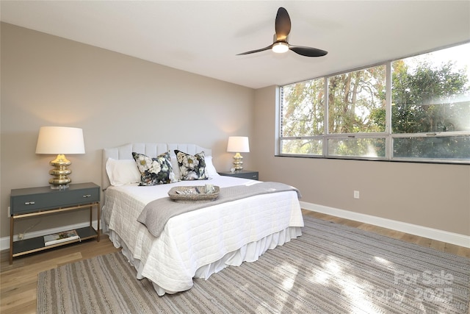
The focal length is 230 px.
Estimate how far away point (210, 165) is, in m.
3.755
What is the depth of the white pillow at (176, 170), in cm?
331.2
